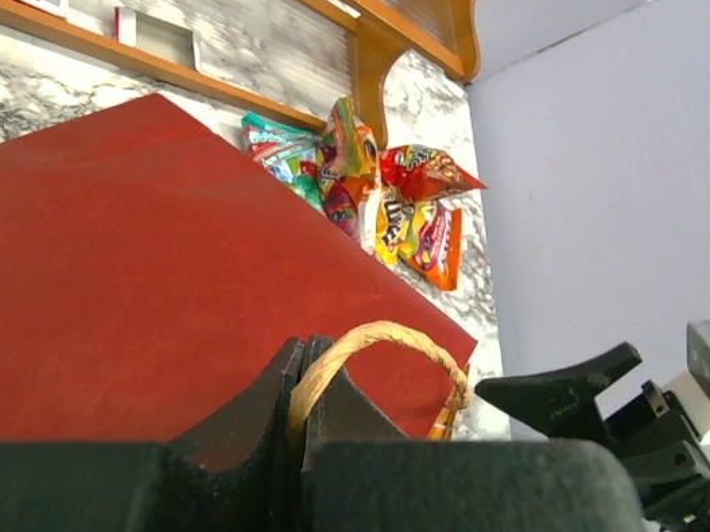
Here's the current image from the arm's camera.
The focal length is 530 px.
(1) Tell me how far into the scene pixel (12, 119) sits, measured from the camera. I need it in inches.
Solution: 14.3
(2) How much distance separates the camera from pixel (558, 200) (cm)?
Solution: 90.9
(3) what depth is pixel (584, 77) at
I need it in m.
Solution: 0.910
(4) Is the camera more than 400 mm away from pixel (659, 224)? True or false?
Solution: True
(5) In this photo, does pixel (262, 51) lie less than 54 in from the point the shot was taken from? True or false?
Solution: True
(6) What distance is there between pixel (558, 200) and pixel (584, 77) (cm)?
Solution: 21.0
